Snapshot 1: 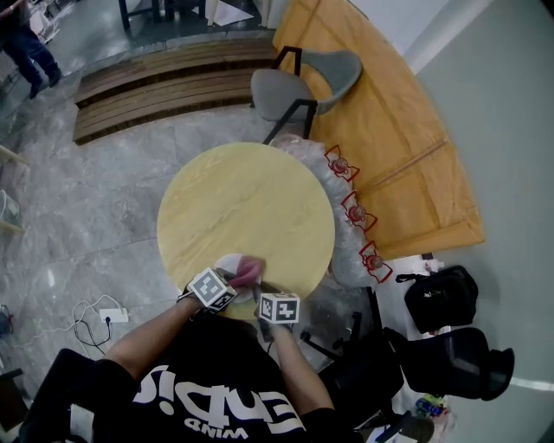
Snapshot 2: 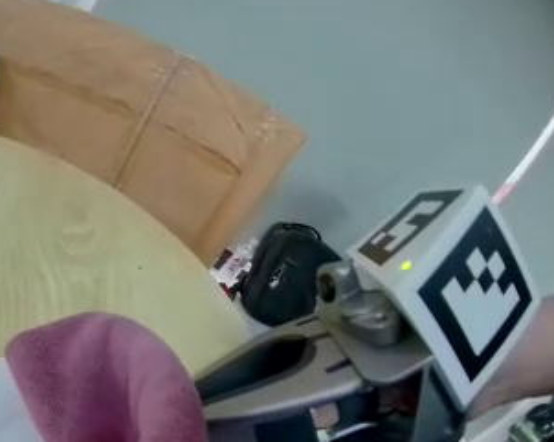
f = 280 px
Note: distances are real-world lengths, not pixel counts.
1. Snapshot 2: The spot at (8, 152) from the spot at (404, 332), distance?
17.3 in
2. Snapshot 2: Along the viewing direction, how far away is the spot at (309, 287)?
41.7 in
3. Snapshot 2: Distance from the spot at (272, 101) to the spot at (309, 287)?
26.5 in
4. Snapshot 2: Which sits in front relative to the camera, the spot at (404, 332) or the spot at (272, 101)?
the spot at (404, 332)
